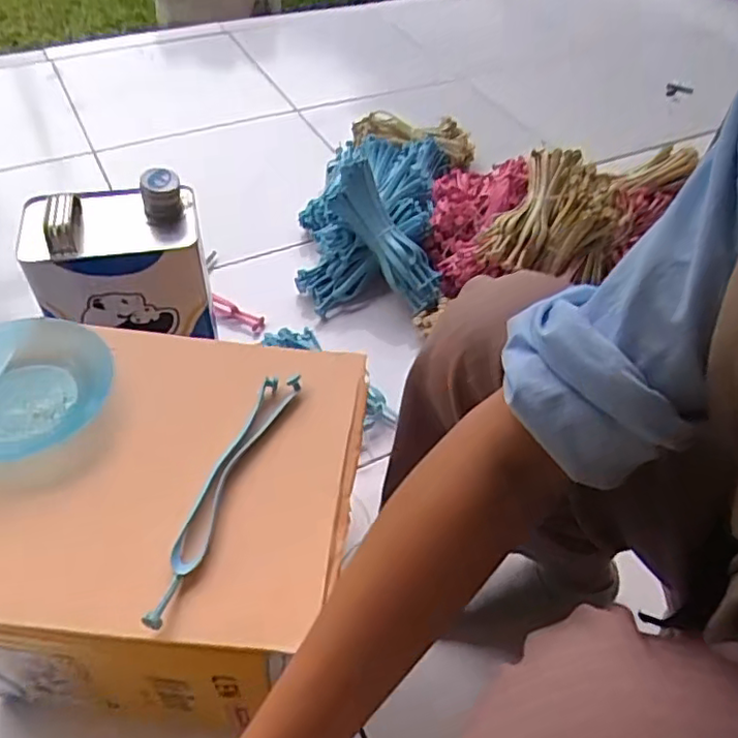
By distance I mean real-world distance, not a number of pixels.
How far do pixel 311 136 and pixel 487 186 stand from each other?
0.582m

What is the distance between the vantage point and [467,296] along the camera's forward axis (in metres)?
0.401

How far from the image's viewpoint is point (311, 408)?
1.570ft

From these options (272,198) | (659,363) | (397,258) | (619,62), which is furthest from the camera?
(619,62)

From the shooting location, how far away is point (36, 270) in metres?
0.589

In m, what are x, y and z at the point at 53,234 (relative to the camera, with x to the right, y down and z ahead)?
(-0.295, -0.126, 0.598)

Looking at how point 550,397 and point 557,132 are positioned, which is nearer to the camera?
point 550,397

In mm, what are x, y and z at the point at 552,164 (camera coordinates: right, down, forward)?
(236, -262, 822)

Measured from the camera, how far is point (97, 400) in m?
0.479

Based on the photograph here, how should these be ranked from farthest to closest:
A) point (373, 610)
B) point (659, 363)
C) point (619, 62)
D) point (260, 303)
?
point (619, 62) > point (260, 303) > point (373, 610) > point (659, 363)

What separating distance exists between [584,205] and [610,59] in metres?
1.265

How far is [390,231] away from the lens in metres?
0.863

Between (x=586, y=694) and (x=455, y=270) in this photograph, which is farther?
(x=455, y=270)

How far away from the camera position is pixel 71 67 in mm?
1344

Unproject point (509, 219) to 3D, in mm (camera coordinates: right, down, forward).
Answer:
(177, -188, 807)

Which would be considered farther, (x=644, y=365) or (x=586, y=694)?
(x=644, y=365)

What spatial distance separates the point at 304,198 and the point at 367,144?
1.881 feet

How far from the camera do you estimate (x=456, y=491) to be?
0.964 feet

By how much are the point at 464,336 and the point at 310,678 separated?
20.0 cm

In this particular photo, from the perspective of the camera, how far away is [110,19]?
6.975ft

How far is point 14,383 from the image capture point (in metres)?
0.470

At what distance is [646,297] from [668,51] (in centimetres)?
195.8

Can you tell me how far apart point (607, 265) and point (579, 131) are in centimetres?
122.8
